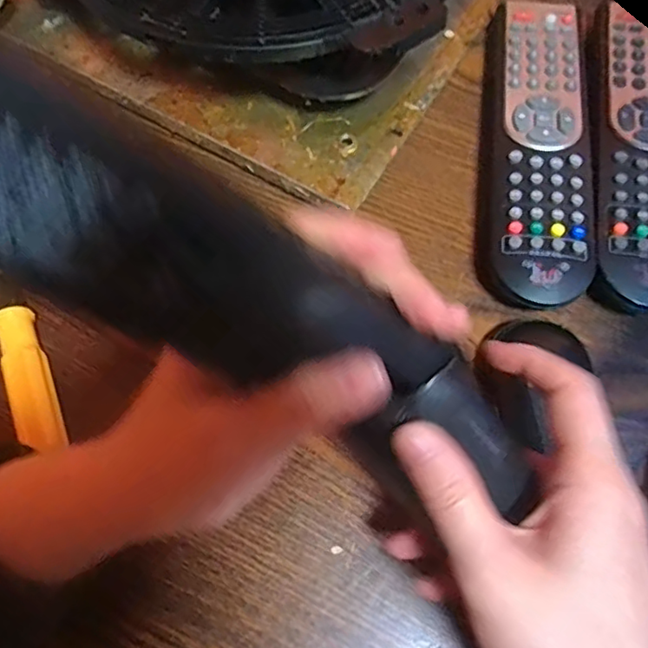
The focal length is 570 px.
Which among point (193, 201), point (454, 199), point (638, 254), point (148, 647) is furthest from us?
point (454, 199)

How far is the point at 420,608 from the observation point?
0.816ft

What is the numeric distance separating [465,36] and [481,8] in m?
0.02

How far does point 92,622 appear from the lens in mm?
250

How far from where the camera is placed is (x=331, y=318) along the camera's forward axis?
0.535ft

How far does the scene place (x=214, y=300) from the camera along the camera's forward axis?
149mm

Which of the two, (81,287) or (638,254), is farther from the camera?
(638,254)

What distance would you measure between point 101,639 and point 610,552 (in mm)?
212

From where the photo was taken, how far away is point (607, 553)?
17.3cm

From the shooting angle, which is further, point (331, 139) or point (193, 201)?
point (331, 139)

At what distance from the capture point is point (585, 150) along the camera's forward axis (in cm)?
30.5

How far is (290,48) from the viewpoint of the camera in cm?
28.2

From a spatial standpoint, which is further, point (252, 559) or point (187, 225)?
point (252, 559)

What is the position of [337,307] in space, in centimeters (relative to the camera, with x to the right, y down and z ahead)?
(0.4, -0.5, 16.1)

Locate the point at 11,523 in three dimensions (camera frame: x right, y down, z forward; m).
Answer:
(-0.109, 0.070, 0.195)

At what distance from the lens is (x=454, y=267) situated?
0.31m

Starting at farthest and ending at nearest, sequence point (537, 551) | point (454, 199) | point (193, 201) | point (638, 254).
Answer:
point (454, 199) → point (638, 254) → point (537, 551) → point (193, 201)

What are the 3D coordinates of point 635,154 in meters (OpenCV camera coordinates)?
(0.159, -0.086, 0.303)

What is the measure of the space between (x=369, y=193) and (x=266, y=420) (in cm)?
18.6

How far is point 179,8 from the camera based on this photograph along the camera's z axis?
28.6 centimetres

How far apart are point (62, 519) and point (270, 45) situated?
229mm

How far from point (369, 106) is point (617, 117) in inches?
5.18

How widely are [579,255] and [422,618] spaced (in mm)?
183
